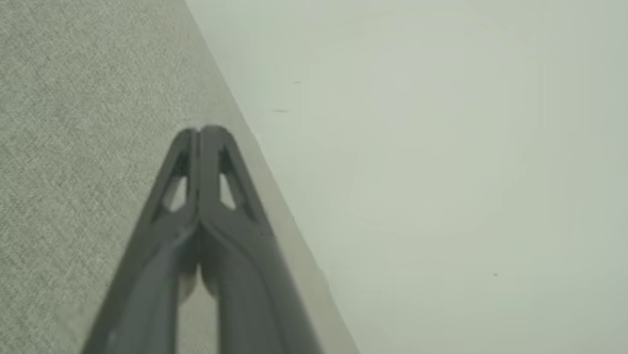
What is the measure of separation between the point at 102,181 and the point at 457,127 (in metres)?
0.563

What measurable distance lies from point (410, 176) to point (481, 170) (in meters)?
0.095

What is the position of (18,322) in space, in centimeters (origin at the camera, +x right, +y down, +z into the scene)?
(-11.1, 5.7, 18.2)

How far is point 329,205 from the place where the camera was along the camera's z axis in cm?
77.9

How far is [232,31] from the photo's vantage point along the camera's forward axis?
0.614 metres

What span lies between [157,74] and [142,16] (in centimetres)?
5.4

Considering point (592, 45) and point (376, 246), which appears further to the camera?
point (376, 246)

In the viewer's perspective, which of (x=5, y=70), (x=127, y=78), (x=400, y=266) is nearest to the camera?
(x=5, y=70)

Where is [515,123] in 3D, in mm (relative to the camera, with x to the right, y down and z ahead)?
(257, -72, 736)

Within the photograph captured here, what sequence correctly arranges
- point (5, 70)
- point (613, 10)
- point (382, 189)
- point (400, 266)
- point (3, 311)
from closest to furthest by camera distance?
point (3, 311) → point (5, 70) → point (613, 10) → point (382, 189) → point (400, 266)

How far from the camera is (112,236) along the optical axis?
24.9 cm

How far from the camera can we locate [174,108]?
1.227ft

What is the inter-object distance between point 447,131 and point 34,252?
61.4 cm

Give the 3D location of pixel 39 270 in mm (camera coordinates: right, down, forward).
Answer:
(-112, 40, 198)

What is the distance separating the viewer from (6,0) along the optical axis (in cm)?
21.4

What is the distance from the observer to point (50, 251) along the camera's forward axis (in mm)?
206

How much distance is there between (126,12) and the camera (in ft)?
1.153

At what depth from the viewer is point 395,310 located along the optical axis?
91.6 cm

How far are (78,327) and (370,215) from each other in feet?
2.018

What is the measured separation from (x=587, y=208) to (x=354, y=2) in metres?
0.465

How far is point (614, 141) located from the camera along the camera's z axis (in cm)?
76.7

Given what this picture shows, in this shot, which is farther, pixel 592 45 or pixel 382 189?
pixel 382 189

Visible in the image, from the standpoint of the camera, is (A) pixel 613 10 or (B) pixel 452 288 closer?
(A) pixel 613 10
